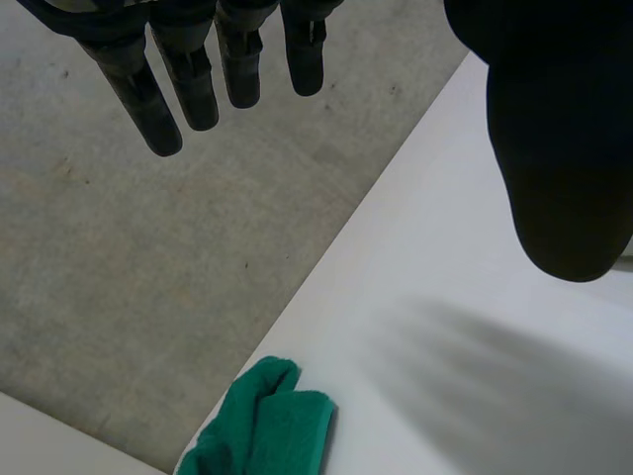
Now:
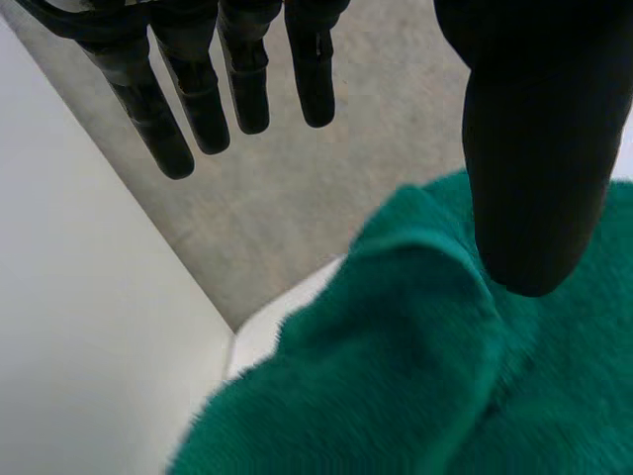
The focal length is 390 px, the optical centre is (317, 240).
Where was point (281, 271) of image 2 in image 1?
[190, 413]
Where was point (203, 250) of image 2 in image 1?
[123, 425]
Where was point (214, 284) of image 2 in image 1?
[141, 445]
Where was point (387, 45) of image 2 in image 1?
[204, 222]
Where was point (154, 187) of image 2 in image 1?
[64, 397]
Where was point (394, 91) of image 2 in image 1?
[223, 252]
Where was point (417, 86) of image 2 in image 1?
[240, 241]
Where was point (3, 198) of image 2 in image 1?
out of view
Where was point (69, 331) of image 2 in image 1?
out of view
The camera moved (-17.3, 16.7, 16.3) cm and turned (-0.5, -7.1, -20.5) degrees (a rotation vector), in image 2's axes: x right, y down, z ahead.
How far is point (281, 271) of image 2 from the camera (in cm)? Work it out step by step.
In image 1: (190, 413)
Lens distortion: small
Without the rotation = (190, 413) rotated by (0.5, 7.1, 20.5) degrees = (192, 358)
Parallax in x = 192 − 281 = -89 px
Pixels from centre = 192 − 317 = -125 px
Depth = (focal length × move right − pixels from centre × move ahead) ÷ parallax = (390 × (-17.3) − (-125) × 16.3) ÷ (-89) = (-6747 − (-2037.5)) ÷ (-89) = -4709.5 ÷ (-89) = 52.9 cm
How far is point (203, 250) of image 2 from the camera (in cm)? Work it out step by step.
In image 1: (123, 425)
Lens distortion: small
Without the rotation = (123, 425) rotated by (0.5, 7.1, 20.5) degrees = (132, 344)
Parallax in y = 344 − 250 = 94 px
Pixels from centre = 344 − 240 = 104 px
Depth = (focal length × move down − pixels from centre × move ahead) ÷ parallax = (390 × 16.7 − 104 × 16.3) ÷ 94 = (6513 − 1695.2) ÷ 94 = 4817.8 ÷ 94 = 51.3 cm
